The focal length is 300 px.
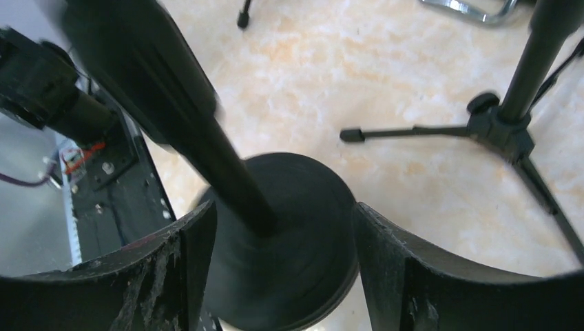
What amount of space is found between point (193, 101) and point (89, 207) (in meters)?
0.357

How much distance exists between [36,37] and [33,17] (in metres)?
0.036

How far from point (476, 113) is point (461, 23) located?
0.434 ft

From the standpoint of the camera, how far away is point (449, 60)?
281mm

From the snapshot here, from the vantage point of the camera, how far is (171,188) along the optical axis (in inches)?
13.30

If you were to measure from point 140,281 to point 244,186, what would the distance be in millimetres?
67

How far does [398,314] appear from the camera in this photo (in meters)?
0.088

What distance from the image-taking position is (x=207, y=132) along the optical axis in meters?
0.101

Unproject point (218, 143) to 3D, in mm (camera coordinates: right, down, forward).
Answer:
(-27, -9, 108)

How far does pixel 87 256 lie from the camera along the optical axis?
1.068ft

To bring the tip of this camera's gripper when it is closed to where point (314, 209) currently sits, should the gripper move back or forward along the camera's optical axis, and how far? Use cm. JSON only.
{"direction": "forward", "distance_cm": 2.4}

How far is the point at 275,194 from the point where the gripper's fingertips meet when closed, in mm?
33

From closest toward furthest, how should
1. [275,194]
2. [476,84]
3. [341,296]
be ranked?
[341,296] → [275,194] → [476,84]

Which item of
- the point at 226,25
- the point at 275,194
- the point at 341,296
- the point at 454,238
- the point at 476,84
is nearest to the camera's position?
the point at 341,296

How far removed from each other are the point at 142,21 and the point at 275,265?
0.131 m

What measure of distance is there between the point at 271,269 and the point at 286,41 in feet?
1.002

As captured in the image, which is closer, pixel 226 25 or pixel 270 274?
pixel 270 274

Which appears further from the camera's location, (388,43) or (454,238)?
(388,43)

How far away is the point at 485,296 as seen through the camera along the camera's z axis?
50mm

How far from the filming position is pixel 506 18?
26.8 centimetres

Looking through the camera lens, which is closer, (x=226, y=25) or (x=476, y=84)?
(x=476, y=84)

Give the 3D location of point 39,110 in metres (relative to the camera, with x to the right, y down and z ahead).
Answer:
(-0.278, -0.063, 0.324)

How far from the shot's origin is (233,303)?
15.9 cm

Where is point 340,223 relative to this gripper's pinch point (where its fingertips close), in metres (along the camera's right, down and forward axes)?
(0.031, 0.011, 0.019)

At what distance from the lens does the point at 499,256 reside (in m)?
0.200

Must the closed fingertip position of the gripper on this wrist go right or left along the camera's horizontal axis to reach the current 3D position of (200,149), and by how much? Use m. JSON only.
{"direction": "left", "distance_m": 0.028}

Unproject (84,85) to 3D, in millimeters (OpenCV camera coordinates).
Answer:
(-324, -127, 460)
